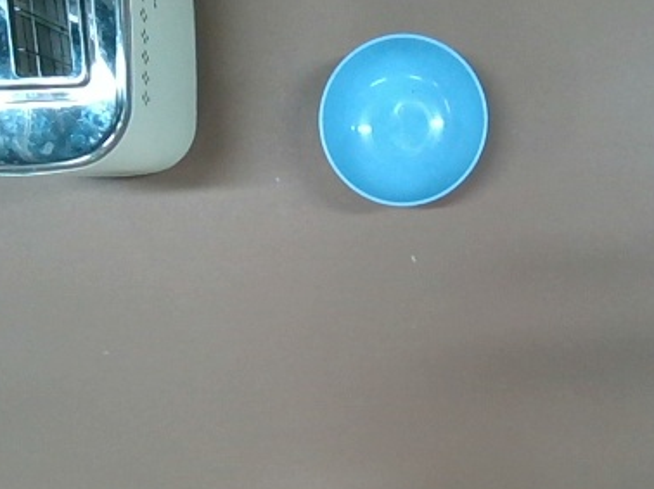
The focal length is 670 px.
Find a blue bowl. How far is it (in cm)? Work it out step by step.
Position in the image: (402, 120)
Endpoints: (403, 35), (403, 206)
Size in the image = 206 - 35 = 171 px
True size ≈ 13.6 cm
Distance = focal length * true size / size in the image = 670 * 13.6 / 171 = 53.3 cm
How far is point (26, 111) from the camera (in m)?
0.411
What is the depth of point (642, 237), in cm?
60.5
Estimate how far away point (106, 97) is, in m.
0.411
